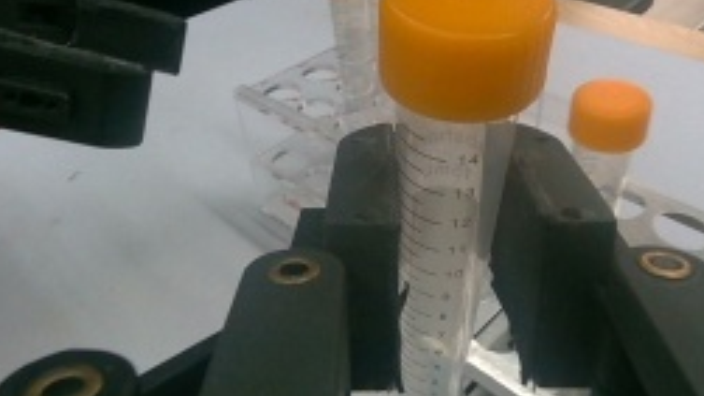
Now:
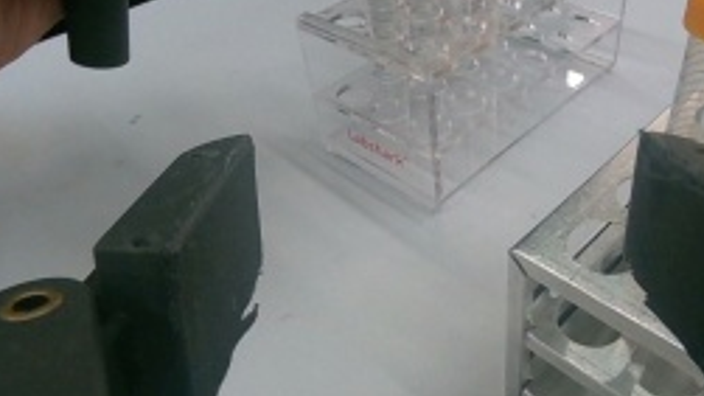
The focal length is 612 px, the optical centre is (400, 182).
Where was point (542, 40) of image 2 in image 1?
hidden
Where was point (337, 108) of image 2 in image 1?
[272, 173]
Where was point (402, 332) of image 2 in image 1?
hidden
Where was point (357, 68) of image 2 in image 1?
[293, 136]
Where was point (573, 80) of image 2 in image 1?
hidden
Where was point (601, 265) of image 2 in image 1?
[497, 345]
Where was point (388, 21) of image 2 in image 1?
[321, 94]
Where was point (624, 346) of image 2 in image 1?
out of view
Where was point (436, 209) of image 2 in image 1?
hidden
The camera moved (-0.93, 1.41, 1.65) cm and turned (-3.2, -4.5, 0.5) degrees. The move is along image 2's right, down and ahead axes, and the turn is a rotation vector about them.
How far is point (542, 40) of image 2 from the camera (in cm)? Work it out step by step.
In image 1: hidden, so can't triangulate
Depth by eye ~ 30.1 cm
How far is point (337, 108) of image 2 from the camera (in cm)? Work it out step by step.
In image 1: (272, 173)
Lens distortion: small
With the camera's turn undone = (272, 173) rotated by (3.2, 4.5, -0.5) degrees = (321, 140)
Parallax in y = 140 - 108 = 32 px
Pixels from centre = 140 - 182 = -42 px
Depth = (focal length * move down - pixels from centre * move ahead) / parallax = (612 * 1.41 - (-42) * 1.65) / 32 = (862.92 - (-69.3)) / 32 = 932.22 / 32 = 29.1 cm
